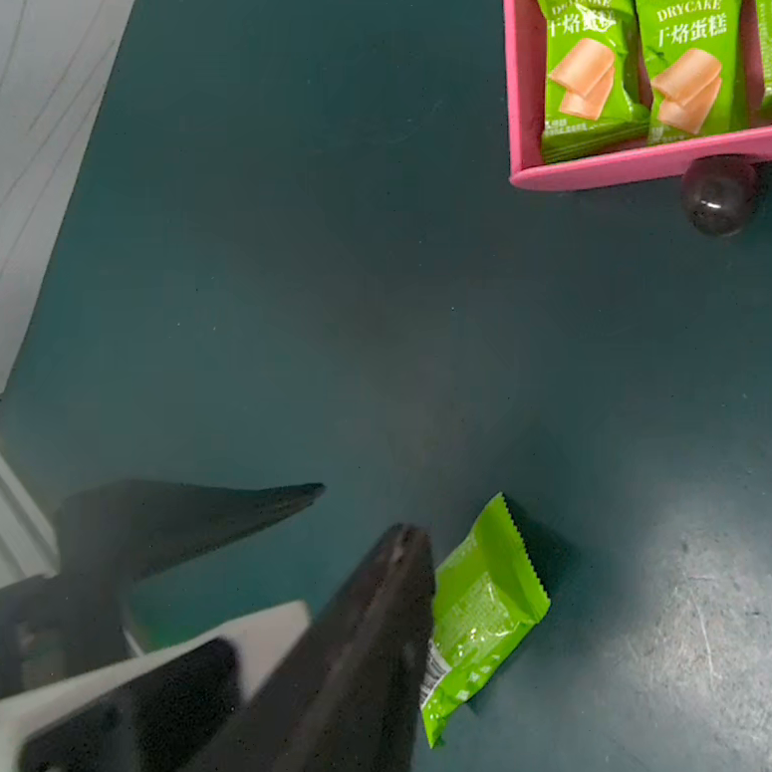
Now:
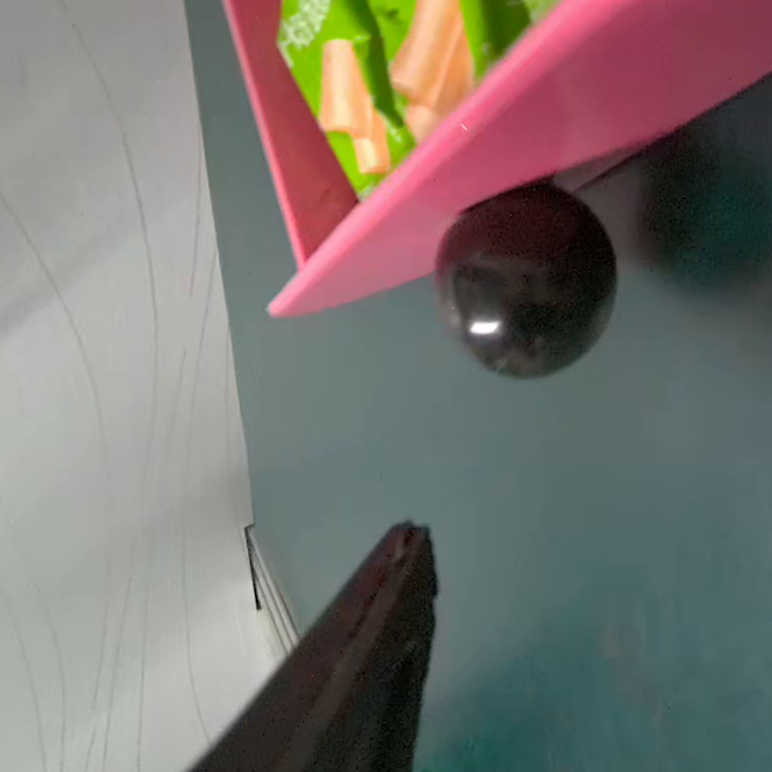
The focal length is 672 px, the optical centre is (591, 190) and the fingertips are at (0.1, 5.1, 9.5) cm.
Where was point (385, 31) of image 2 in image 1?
[648, 57]
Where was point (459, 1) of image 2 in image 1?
[719, 70]
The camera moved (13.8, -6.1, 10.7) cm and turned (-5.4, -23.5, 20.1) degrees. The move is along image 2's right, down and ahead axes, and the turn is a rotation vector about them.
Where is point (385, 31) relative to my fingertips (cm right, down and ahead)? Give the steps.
Match in image 1: (648, 57)
Lens distortion: small
Without the rotation = (648, 57) rotated by (5.4, 23.5, -20.1) degrees = (880, -95)
Disparity in x = 880 - 385 = 495 px
Pixels from centre = 880 - 591 = 289 px
Depth = (focal length × move right - pixels from centre × move ahead) / disparity = (672 × 13.8 - 289 × 10.7) / 495 = (9273.6 - 3092.3) / 495 = 6181.3 / 495 = 12.5 cm
Right of the camera ≈ -3.9 cm
Down from the camera ≈ -2.8 cm
Offset = (right, down, depth) - fingertips = (-3.9, -2.8, 12.5) - (0.1, 5.1, 9.5) = (-4.0, -7.9, 3.0) cm
Is that point where the fingertips would close? no
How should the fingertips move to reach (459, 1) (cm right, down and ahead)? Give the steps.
Match in image 1: (719, 70)
Lens distortion: small
Without the rotation = (719, 70) rotated by (5.4, 23.5, -20.1) degrees = (974, -122)
Disparity in x = 974 - 459 = 515 px
Pixels from centre = 974 - 591 = 383 px
Depth = (focal length × move right - pixels from centre × move ahead) / disparity = (672 × 13.8 - 383 × 10.7) / 515 = (9273.6 - 4098.1) / 515 = 5175.5 / 515 = 10.0 cm
Right of the camera ≈ -2.0 cm
Down from the camera ≈ -2.6 cm
Offset = (right, down, depth) - fingertips = (-2.0, -2.6, 10.0) - (0.1, 5.1, 9.5) = (-2.1, -7.7, 0.5) cm
Is that point where the fingertips would close? no
